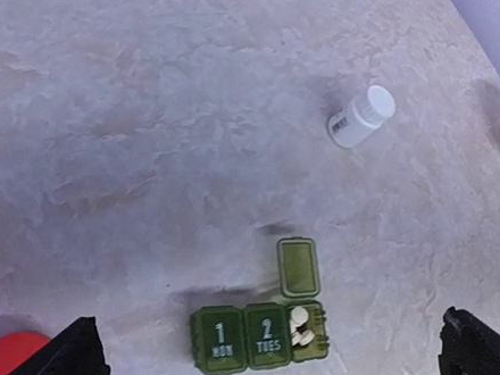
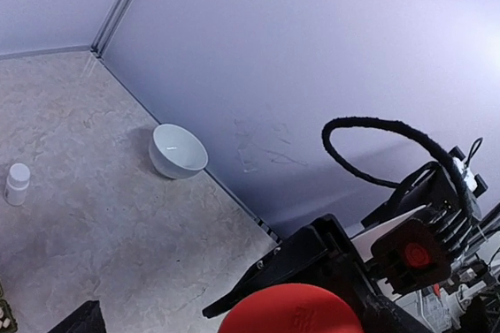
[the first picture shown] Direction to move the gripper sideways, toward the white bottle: right.
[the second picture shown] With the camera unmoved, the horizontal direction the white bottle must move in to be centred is right.
